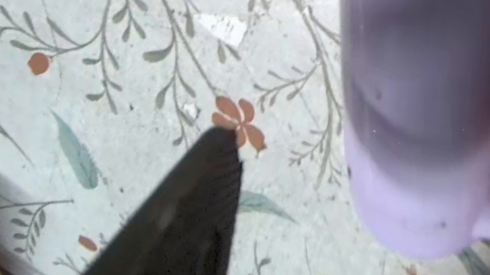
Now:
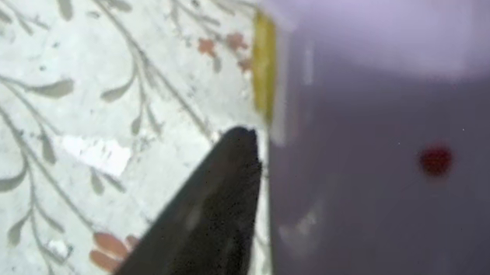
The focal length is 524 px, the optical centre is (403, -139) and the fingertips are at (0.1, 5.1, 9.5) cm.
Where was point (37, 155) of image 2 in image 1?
[182, 30]
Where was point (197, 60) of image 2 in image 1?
out of view
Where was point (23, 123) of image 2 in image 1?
[175, 4]
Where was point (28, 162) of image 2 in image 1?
[175, 36]
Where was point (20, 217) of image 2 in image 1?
[165, 84]
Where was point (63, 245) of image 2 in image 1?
[193, 108]
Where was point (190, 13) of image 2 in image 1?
out of view
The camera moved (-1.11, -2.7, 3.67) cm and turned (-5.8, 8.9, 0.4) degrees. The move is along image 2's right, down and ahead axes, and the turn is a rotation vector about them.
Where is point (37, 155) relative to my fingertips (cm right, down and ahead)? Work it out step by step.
In image 1: (182, 30)
Lens distortion: small
Corrected for the turn = (182, 30) rotated by (5.8, -8.9, -0.4) degrees = (88, -14)
Parallax in y = -14 - 155 = -169 px
Pixels from centre = -14 - (-139) = 125 px
Depth = (focal length × move down - pixels from centre × move ahead) / parallax = (524 × (-2.7) - 125 × 3.67) / (-169) = (-1414.8 - 458.75) / (-169) = -1873.55 / (-169) = 11.1 cm
Right of the camera ≈ -7.7 cm
Down from the camera ≈ 5.8 cm
From the fingertips = (right, down, depth) - fingertips = (-7.7, 5.8, 11.1) - (0.1, 5.1, 9.5) = (-7.8, 0.7, 1.6) cm
Between the fingers? no
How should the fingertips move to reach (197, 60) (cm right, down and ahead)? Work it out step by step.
In image 1: out of view, so can't triangulate
Estimated depth ≈ 9.9 cm
Right of the camera ≈ -3.9 cm
Down from the camera ≈ 3.5 cm
From the fingertips = (right, down, depth) - fingertips = (-3.9, 3.5, 9.9) - (0.1, 5.1, 9.5) = (-4.0, -1.6, 0.4) cm
Between the fingers? maybe
